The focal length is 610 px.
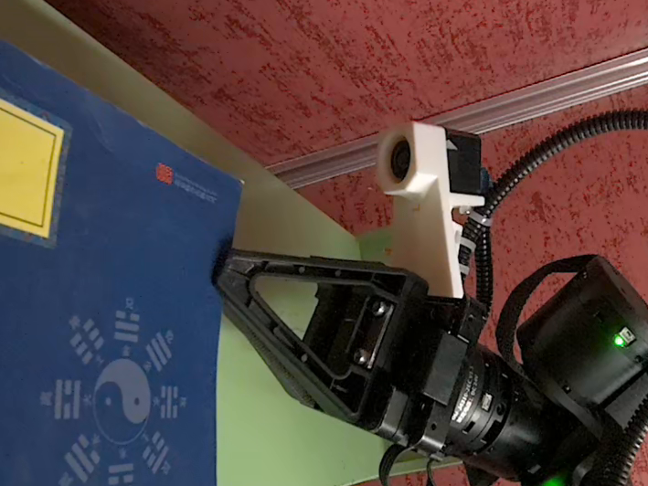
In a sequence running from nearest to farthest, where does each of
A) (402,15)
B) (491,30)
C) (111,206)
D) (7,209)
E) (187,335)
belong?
1. (7,209)
2. (111,206)
3. (187,335)
4. (402,15)
5. (491,30)

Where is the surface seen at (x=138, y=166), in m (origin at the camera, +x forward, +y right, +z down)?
(0.221, -0.059, -0.023)

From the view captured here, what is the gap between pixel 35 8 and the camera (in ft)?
0.859

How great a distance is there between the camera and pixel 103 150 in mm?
209

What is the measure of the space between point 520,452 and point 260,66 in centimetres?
52.0

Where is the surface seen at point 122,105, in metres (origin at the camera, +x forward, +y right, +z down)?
(0.298, -0.087, -0.057)

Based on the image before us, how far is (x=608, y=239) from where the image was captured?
80.1cm

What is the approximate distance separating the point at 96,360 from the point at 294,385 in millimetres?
100

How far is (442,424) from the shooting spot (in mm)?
248

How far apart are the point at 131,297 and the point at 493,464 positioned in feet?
0.669

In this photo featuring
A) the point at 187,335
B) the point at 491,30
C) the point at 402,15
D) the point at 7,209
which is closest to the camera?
the point at 7,209

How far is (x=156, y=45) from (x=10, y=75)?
49.9cm

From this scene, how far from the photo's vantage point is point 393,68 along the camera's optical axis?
0.744 m

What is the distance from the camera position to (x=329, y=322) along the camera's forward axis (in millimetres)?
279

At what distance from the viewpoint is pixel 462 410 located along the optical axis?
0.930 ft

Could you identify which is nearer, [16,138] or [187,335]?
[16,138]

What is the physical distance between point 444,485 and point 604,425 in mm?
585

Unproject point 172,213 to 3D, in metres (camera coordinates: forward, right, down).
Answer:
(0.234, -0.051, -0.009)

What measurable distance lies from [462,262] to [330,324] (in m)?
0.069

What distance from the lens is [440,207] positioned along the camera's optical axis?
0.289 metres

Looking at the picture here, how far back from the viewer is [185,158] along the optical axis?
0.797 ft

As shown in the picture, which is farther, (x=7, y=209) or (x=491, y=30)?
(x=491, y=30)

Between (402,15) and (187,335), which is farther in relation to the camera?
(402,15)
